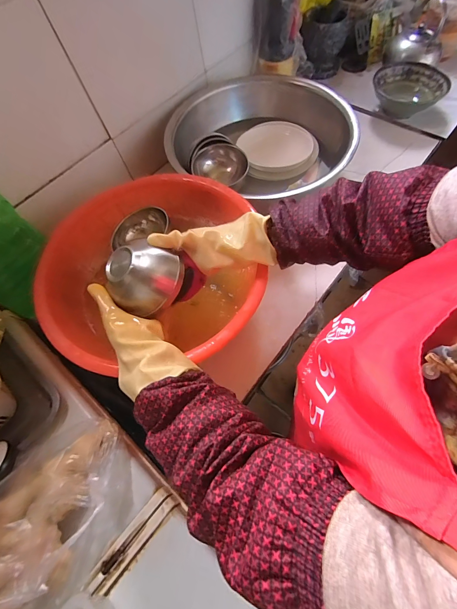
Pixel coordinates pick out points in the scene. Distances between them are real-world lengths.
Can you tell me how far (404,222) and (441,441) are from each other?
22.0 centimetres

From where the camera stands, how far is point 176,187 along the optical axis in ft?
2.011

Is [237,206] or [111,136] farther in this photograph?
[111,136]

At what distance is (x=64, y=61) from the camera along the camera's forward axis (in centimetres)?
53.5

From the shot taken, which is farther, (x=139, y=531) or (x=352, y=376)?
(x=139, y=531)

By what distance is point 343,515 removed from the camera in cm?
19.0

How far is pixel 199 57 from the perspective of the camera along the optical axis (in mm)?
695

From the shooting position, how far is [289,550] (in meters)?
0.199

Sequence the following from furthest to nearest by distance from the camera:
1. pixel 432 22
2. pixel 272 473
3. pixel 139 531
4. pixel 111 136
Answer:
pixel 432 22, pixel 111 136, pixel 139 531, pixel 272 473

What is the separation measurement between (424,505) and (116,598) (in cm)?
42.2

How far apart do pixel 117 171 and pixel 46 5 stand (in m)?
0.302

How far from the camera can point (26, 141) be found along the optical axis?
0.591 m

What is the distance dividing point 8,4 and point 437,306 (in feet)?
2.397

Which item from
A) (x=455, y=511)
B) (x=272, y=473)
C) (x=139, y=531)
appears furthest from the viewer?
(x=139, y=531)

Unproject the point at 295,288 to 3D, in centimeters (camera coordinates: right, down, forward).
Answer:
(15.1, -3.7, 61.9)

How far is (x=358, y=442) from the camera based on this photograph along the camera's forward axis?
0.217 m

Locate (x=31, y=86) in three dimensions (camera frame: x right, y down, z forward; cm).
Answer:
(-36.7, -41.3, 54.3)

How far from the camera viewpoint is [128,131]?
67.7cm

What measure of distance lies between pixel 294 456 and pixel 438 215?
0.254 meters

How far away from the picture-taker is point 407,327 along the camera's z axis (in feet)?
0.738

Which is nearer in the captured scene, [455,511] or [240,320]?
[455,511]

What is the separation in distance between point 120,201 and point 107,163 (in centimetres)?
16.5

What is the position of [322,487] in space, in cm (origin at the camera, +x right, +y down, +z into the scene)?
(7.2, 13.8, 21.6)
